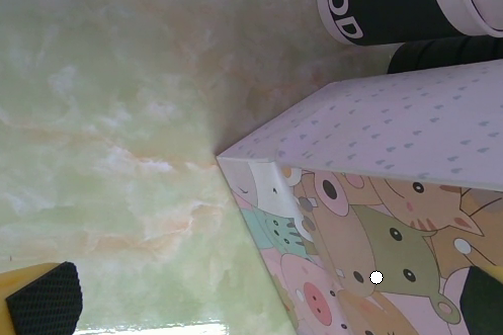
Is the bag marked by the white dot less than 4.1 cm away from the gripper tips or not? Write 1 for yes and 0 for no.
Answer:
0
